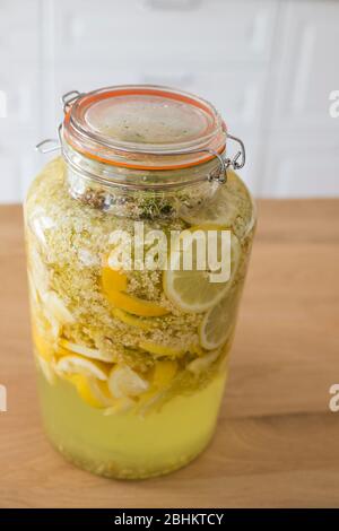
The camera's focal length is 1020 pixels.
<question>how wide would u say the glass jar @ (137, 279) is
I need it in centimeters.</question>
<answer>14.4 cm, roughly.</answer>
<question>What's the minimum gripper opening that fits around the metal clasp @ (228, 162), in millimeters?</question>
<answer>I'd estimate 32 mm.</answer>
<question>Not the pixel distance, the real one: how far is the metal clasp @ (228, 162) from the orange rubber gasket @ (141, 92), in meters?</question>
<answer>approx 0.091 m</answer>
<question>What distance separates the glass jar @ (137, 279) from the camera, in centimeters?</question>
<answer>The glass jar @ (137, 279) sits about 65.5 cm away.</answer>
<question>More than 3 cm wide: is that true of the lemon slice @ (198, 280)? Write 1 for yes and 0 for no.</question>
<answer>1</answer>
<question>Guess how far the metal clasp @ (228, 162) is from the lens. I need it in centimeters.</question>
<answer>I'd estimate 68.4 cm.</answer>
